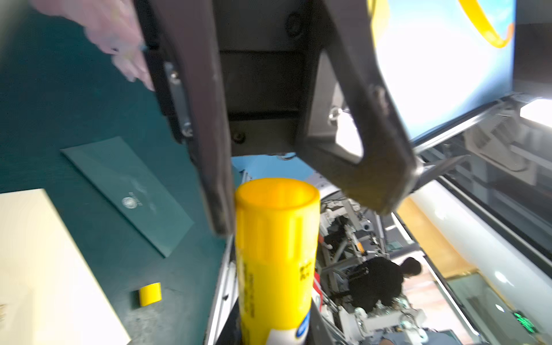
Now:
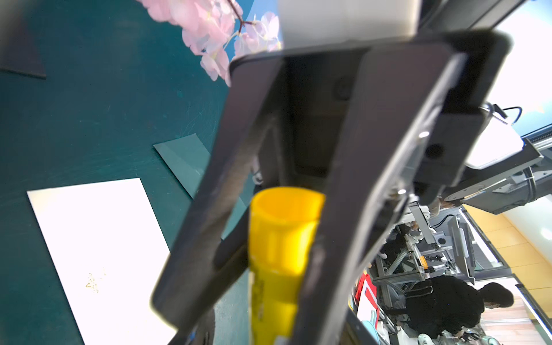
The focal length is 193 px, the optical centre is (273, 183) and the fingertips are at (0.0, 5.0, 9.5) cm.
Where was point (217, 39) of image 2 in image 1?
[129, 40]
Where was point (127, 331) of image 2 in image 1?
out of view
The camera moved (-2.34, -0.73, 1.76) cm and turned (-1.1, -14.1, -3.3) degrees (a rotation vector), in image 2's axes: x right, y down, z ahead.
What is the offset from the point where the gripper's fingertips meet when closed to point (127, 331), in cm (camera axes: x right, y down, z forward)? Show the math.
In image 1: out of view, so can't triangulate
Depth ≈ 21.7 cm
Right of the camera ≈ -16.4 cm
Down from the camera ≈ 15.5 cm
Offset = (right, down, depth) - fingertips = (-16.4, 15.5, 21.7) - (0.0, 5.0, 9.5) = (-16.4, 10.5, 12.2) cm
Between the fingers? no
